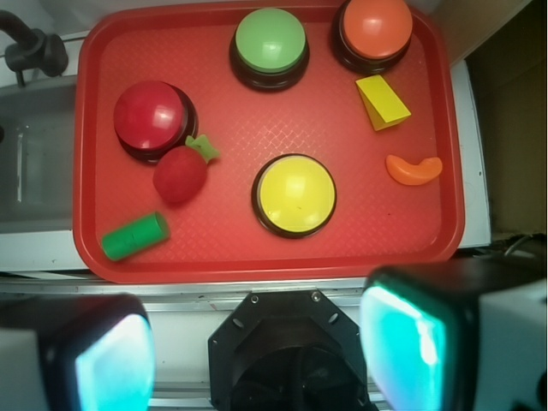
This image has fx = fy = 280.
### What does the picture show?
A robot's gripper camera looks down at a red tray by a sink, holding four colourful round buttons and a few small toy-like objects.

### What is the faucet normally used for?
Dispensing water

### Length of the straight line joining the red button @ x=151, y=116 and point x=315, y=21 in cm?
21.0 centimetres

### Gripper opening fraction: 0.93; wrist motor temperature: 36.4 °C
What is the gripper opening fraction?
0.93

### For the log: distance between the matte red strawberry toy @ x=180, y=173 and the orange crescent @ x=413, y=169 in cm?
23.2 centimetres

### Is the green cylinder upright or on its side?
The green cylinder is lying on its side.

